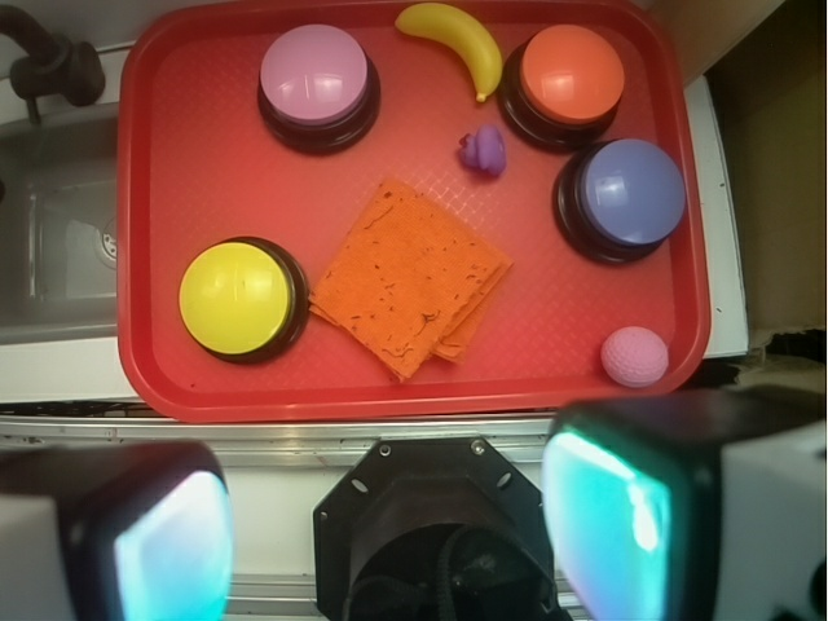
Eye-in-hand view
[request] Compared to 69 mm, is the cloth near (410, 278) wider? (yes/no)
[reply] Yes
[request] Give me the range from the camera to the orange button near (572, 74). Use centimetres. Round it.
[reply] Approximately 28 cm
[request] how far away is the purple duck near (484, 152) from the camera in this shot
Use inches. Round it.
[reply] Approximately 12 in
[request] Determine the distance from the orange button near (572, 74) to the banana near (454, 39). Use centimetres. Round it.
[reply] Approximately 9 cm
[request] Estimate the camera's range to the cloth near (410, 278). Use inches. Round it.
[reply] Approximately 11 in
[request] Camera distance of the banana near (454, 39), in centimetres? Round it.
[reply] Approximately 30 cm
